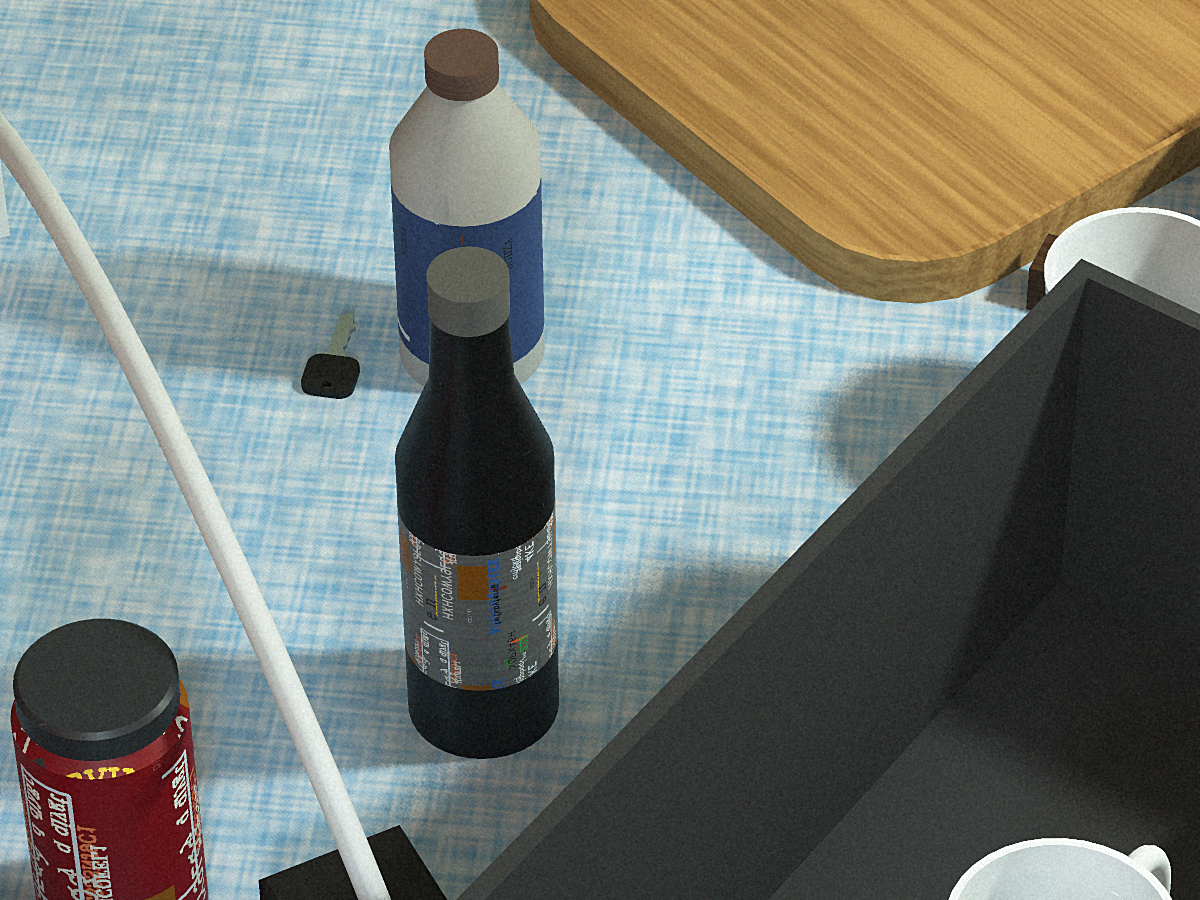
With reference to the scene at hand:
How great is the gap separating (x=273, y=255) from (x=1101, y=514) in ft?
1.329

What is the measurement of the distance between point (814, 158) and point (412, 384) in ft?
0.735

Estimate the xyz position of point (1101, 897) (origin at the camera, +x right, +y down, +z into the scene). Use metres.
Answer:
(0.178, 0.159, 1.675)

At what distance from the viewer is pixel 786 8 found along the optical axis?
7.115ft

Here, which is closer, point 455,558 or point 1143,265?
point 455,558

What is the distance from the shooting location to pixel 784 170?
2089mm

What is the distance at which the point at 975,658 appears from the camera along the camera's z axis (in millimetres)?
1866

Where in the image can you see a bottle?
(466,193)

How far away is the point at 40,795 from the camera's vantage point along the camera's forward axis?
1708mm

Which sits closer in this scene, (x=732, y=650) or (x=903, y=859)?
(x=732, y=650)

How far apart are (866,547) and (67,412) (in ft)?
1.379

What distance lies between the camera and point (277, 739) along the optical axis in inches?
73.09

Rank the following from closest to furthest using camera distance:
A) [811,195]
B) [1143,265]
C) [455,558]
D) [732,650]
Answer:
[732,650]
[455,558]
[1143,265]
[811,195]

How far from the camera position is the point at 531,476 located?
1756 mm

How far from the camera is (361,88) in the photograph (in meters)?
2.135

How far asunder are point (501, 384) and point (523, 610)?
10.8 centimetres

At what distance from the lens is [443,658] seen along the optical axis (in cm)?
181.2

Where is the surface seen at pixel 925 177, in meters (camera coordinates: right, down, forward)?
(0.144, -0.121, 2.085)
